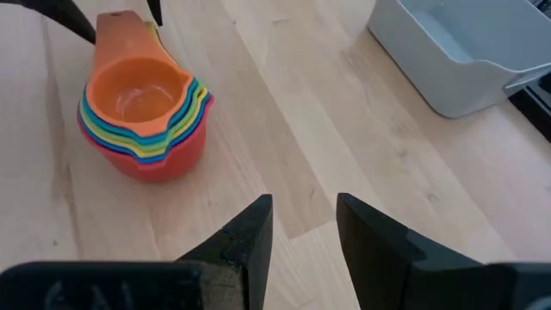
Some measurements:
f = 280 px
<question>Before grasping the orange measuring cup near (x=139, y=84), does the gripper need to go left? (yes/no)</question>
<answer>Yes</answer>
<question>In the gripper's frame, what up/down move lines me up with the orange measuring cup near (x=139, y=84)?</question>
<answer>Up 1.3 in</answer>
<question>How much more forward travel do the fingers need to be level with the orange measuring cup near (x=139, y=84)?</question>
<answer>4.2 in</answer>
